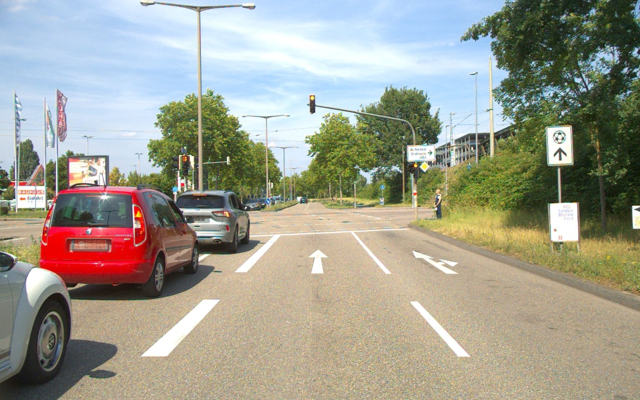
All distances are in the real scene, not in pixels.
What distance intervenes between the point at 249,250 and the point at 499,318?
31.6ft

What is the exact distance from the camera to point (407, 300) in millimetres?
8345

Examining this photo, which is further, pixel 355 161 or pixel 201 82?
pixel 355 161

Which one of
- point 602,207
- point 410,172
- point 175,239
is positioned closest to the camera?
point 175,239

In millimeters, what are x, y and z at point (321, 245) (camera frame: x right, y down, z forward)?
(28, 1364, 17629)

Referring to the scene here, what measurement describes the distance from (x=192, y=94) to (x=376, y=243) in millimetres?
54353

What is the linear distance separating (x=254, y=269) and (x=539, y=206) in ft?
52.6

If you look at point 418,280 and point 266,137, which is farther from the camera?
point 266,137

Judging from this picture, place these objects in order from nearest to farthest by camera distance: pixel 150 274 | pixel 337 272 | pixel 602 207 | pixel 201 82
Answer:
pixel 150 274 < pixel 337 272 < pixel 602 207 < pixel 201 82

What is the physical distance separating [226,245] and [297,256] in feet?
6.93

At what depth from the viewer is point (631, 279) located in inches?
338

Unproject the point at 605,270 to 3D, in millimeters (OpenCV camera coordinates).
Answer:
(5036, 1190, 9758)

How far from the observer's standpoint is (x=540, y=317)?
7.11m

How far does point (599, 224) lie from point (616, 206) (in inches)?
36.4

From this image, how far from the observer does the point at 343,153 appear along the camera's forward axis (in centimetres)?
7516

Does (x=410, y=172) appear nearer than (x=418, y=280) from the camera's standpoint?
No

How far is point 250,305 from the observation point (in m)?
7.94

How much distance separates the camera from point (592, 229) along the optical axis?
17.8 meters

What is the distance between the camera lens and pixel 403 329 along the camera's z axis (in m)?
6.49

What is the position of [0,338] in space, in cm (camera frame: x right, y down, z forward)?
(-223, 92, 392)

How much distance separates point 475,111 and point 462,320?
3825 centimetres

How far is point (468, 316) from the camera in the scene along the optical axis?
725cm

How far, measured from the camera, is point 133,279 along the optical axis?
7.92 m
